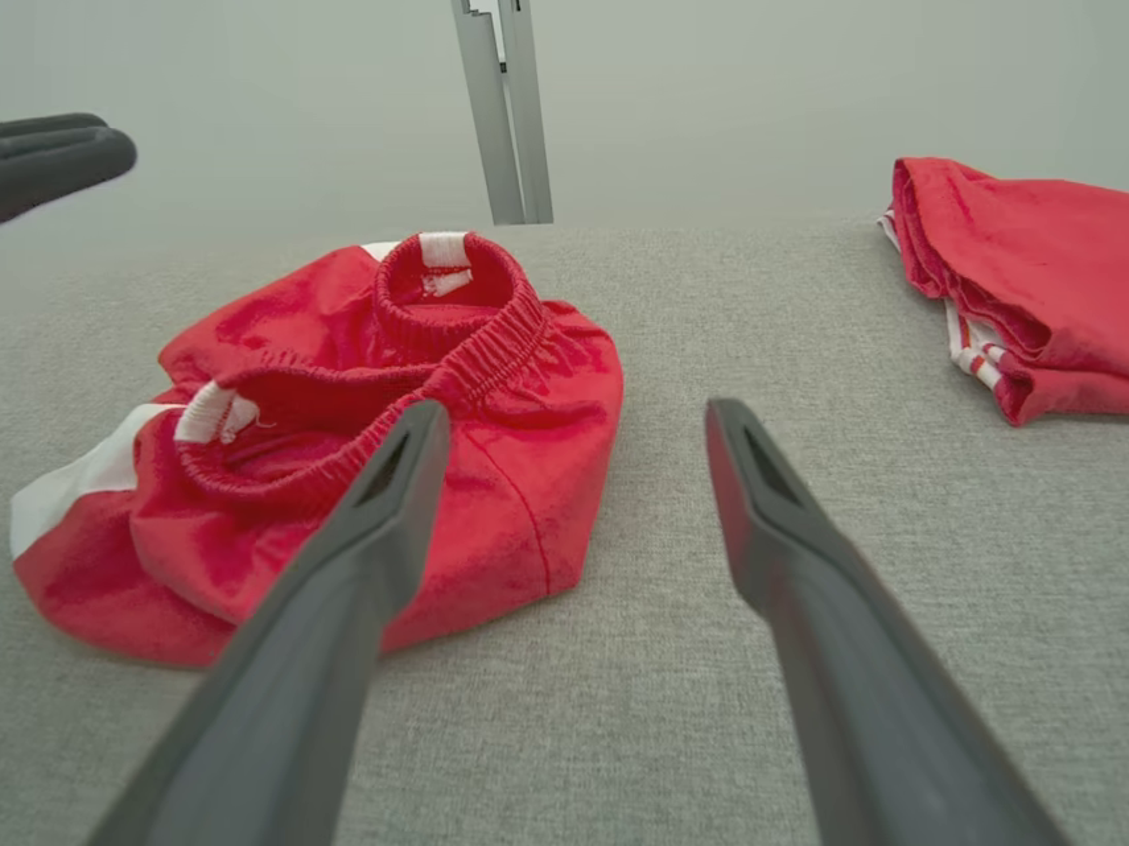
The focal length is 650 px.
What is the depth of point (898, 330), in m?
0.295
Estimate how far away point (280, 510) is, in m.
0.197
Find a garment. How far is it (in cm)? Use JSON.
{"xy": [161, 527], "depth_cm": 18.6}
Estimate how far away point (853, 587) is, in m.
0.071
